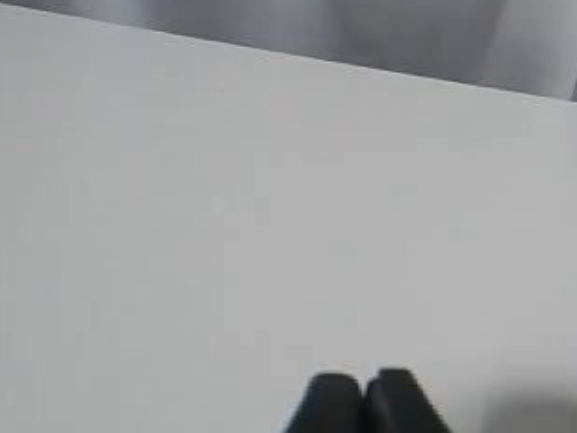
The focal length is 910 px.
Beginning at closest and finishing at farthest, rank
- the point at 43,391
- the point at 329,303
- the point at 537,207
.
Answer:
1. the point at 43,391
2. the point at 329,303
3. the point at 537,207

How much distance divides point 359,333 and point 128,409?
0.351 ft

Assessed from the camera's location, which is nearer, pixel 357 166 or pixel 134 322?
pixel 134 322

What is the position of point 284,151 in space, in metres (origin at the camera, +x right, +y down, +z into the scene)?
(-0.002, -0.039, 0.545)

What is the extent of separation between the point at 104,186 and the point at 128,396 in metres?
0.160

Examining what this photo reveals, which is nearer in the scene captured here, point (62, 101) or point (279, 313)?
point (279, 313)

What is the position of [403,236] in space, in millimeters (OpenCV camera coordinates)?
(61, 11, 476)

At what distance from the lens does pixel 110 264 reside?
1.452 feet

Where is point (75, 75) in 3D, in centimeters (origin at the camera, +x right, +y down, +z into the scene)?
(-13.8, -9.1, 60.8)

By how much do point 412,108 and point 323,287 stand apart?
0.674 ft

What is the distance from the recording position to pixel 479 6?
0.673 meters

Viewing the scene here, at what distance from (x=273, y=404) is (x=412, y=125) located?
264mm

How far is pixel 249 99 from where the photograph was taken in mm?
599

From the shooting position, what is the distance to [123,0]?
73.1cm

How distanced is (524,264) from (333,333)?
118 mm

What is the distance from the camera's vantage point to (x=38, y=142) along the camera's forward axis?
0.535m

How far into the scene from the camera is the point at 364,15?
0.706 metres

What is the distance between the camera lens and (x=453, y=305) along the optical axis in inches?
16.99

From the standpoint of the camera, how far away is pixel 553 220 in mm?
500

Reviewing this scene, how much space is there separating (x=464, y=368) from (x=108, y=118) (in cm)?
28.1

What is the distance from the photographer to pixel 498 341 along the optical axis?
0.412 metres

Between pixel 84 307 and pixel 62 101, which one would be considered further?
pixel 62 101

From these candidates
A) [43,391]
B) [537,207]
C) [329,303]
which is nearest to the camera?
[43,391]
